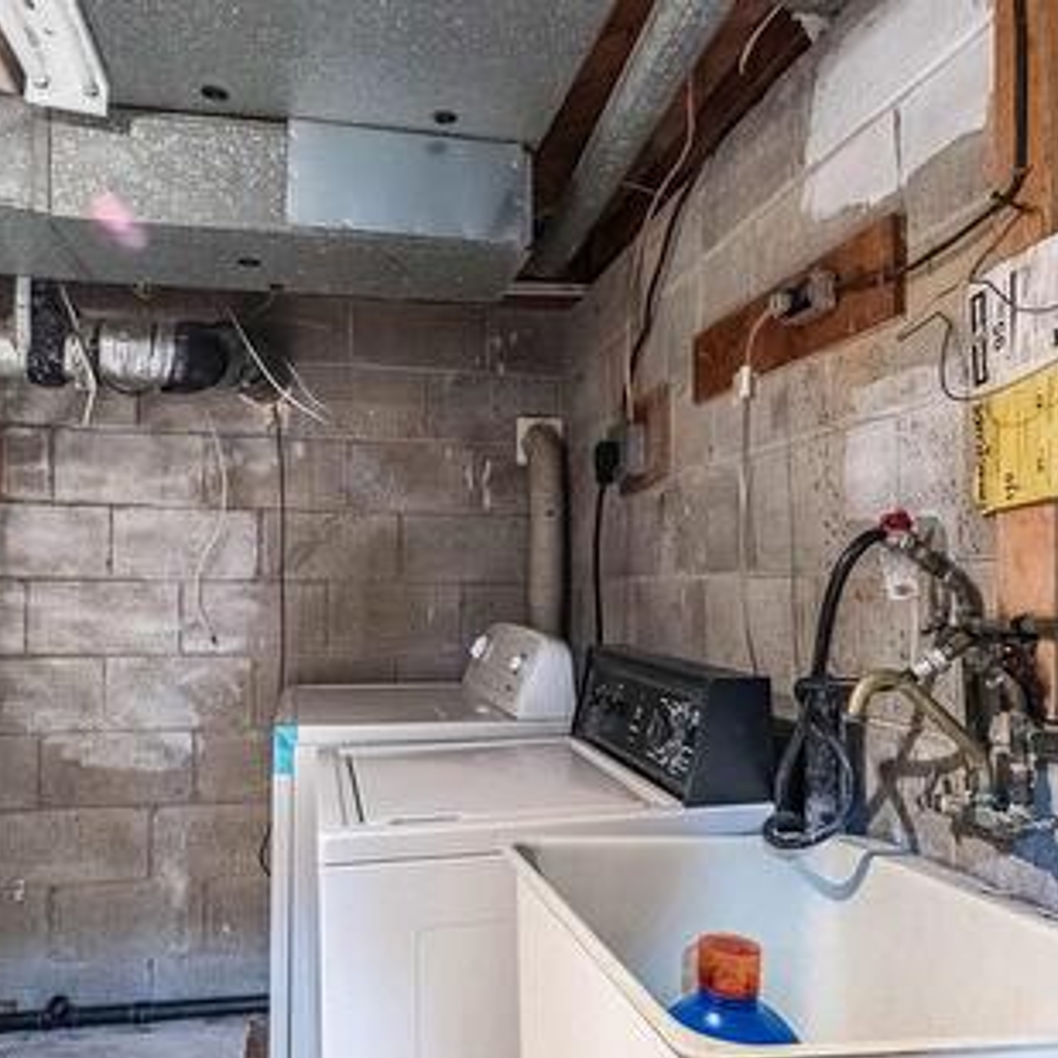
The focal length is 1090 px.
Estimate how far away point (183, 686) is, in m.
2.52
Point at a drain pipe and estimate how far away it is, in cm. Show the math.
Location: (546, 529)
Endpoints: (546, 426), (552, 635)
Size in the image = sqrt((552 - 546)^2 + (635 - 426)^2) = 209 px
True size: about 48.6 cm
Depth = focal length * true size / size in the image = 1090 * 48.6 / 209 = 253.5 cm
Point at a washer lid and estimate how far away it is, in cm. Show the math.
Location: (487, 782)
Endpoints: (350, 782), (641, 785)
Size in the image = sqrt((641 - 350)^2 + (785 - 782)^2) = 291 px
True size: about 39.8 cm
Depth = focal length * true size / size in the image = 1090 * 39.8 / 291 = 149.1 cm
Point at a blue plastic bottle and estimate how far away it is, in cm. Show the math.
Location: (731, 994)
Endpoints: (703, 936), (758, 1042)
Size in the image = sqrt((758 - 703)^2 + (1042 - 936)^2) = 119 px
True size: about 10.9 cm
Depth = focal length * true size / size in the image = 1090 * 10.9 / 119 = 99.8 cm
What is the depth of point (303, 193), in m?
1.78
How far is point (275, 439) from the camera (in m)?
2.54
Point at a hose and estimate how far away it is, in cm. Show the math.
Location: (820, 720)
Endpoints: (796, 850), (861, 532)
Size in the image = sqrt((861 - 796)^2 + (850 - 532)^2) = 325 px
True size: about 38.8 cm
Depth = focal length * true size / size in the image = 1090 * 38.8 / 325 = 130.1 cm
